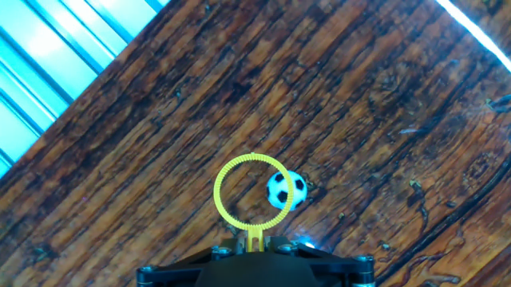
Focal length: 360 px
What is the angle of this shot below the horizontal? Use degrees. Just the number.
89
